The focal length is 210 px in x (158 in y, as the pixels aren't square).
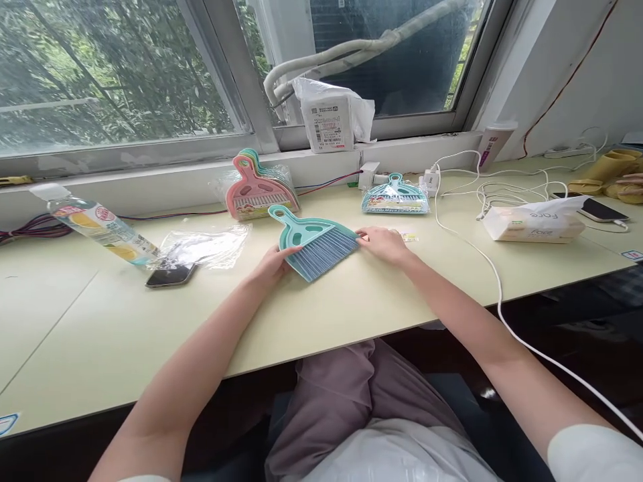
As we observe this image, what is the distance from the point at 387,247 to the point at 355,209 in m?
0.277

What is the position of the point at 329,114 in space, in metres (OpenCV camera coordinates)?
(0.020, -0.423, 0.541)

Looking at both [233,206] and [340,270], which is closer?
[340,270]

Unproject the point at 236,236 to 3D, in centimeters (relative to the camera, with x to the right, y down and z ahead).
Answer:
(-19.5, -1.5, 52.1)

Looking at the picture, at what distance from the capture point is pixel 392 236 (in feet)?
1.258

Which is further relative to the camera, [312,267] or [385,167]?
[385,167]

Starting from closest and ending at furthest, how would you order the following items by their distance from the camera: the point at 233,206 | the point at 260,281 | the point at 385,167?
the point at 260,281, the point at 233,206, the point at 385,167

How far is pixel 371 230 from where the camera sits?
393 mm

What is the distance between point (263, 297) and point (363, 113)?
0.615m

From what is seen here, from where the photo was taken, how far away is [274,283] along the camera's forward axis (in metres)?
0.396

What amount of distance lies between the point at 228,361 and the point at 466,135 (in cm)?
97.2

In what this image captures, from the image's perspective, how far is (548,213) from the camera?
380 millimetres

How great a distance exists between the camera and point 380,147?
64.0 centimetres

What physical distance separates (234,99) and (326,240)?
1.737 ft

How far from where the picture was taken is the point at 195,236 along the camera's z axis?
530 mm

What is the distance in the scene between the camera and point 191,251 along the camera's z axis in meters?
0.503

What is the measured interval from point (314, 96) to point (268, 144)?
207 mm

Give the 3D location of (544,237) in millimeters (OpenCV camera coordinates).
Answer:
(455, -11, 389)

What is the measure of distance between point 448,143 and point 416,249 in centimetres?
55.6

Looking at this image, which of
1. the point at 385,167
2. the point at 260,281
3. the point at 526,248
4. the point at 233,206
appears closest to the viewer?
the point at 260,281

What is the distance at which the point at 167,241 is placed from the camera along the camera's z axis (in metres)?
0.526

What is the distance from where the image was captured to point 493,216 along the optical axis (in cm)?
43.5
